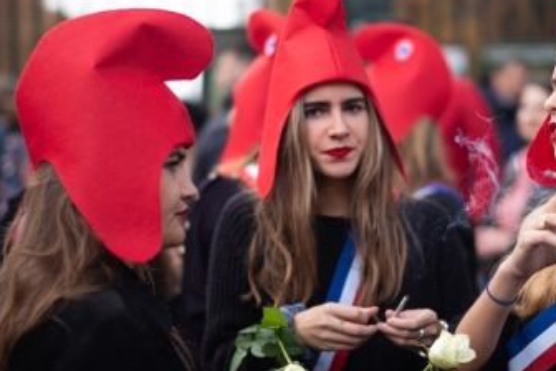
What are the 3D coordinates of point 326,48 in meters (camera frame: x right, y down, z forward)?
(0.13, -0.37, 3.11)

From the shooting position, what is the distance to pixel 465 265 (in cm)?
315

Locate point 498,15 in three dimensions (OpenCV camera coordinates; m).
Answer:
(3.43, -2.64, 17.72)

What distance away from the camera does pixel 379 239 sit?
2.98m

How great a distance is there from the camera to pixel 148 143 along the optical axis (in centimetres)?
216

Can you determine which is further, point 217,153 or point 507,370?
point 217,153

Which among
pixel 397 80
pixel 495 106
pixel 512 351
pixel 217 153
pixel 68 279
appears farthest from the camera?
pixel 495 106

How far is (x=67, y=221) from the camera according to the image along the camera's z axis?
2174 mm

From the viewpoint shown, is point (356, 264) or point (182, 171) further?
point (356, 264)

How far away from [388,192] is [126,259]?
116 cm

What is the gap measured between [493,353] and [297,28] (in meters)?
1.13

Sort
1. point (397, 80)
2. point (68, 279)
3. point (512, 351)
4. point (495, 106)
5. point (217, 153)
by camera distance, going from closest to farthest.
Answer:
point (68, 279), point (512, 351), point (397, 80), point (217, 153), point (495, 106)

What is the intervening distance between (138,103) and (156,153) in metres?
0.10

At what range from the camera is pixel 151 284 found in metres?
2.32

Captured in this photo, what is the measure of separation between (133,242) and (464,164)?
13.5 feet

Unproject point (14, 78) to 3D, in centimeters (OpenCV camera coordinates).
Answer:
(-218, -88, 971)

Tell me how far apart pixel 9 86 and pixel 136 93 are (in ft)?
20.2

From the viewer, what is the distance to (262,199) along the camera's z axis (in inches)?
120

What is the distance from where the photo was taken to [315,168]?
10.2ft

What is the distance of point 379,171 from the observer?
10.2 feet

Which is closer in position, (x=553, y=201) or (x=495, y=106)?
(x=553, y=201)

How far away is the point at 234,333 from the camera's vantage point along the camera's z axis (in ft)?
9.69

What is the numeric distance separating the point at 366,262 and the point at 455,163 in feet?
10.3
